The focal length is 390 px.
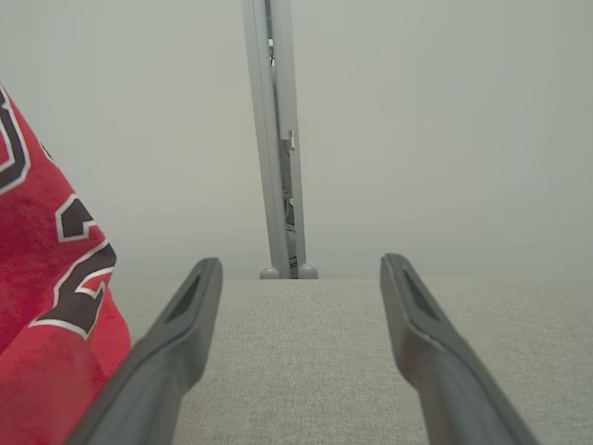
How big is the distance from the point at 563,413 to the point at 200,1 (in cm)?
68.6

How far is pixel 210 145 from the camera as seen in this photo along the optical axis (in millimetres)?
701

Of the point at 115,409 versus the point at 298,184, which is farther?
the point at 298,184

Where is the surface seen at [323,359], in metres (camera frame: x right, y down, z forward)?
(0.022, 0.112, 0.318)

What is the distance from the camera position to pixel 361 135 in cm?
68.0

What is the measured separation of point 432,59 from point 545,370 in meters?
0.500

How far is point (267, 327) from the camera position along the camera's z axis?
36.8 cm

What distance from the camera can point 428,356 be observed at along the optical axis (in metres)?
0.075

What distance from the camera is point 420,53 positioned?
2.060ft

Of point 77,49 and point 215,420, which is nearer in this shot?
point 215,420

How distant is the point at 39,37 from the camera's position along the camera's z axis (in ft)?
2.153

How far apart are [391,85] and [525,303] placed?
40.8 cm

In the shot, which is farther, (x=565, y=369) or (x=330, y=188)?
(x=330, y=188)

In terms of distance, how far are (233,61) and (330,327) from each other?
0.482m

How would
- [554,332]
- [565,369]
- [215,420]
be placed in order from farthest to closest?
[554,332]
[565,369]
[215,420]

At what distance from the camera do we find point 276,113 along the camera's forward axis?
687 mm

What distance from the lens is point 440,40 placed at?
61.8cm

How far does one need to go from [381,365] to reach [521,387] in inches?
3.96

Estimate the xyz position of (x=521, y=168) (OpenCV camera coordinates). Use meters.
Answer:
(0.383, -0.091, 0.669)

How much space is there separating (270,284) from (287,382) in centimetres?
18.6

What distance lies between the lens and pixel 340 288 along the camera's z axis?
455mm

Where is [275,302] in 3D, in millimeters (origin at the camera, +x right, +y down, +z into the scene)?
(-23, 86, 419)

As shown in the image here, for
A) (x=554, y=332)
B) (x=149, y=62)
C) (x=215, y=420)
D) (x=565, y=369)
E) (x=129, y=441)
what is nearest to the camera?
(x=129, y=441)
